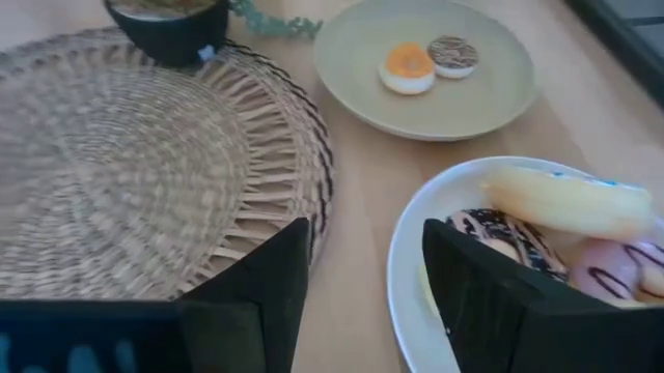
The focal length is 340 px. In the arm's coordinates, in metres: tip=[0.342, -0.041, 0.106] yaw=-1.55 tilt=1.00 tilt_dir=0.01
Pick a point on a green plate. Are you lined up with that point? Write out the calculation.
Green plate: at (498, 104)
Going straight down, the gripper lands at: (343, 329)
Offset right in the picture ≈ 0.135 m
Offset up in the picture ≈ 0.180 m
Picture right, in the arm's axes = (cos(yaw), sin(yaw)) = (cos(-1.55), sin(-1.55)) = (0.021, -1.000)
Picture up, in the arm's axes = (-sin(yaw), cos(yaw)) = (1.000, 0.021)
Move = offset right · picture right + offset up · picture up = 0.135 · (0.021, -1.000) + 0.180 · (1.000, 0.021) = (0.183, -0.131) m
Target = tip + move = (0.342, -0.041) + (0.183, -0.131) = (0.525, -0.172) m
Length of the move = √(0.183² + (-0.131)²) = 0.225 m
Lined up (within 0.02 m)? 0.225 ≥ 0.02, so no
